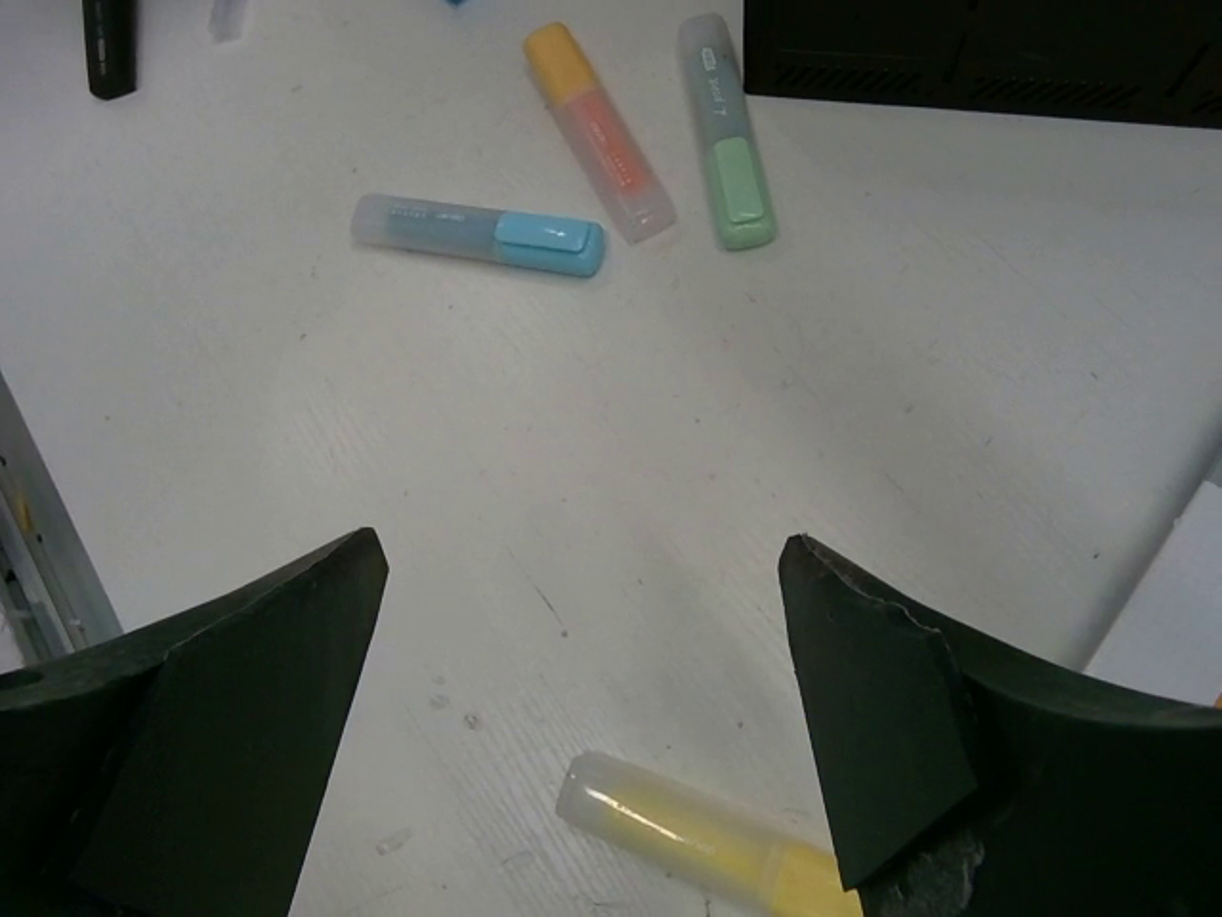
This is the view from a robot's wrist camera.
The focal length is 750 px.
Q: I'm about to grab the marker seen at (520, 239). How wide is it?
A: About 2.1 cm
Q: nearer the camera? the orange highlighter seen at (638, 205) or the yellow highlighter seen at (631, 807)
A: The yellow highlighter
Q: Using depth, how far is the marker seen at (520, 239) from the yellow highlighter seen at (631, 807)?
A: About 22.8 cm
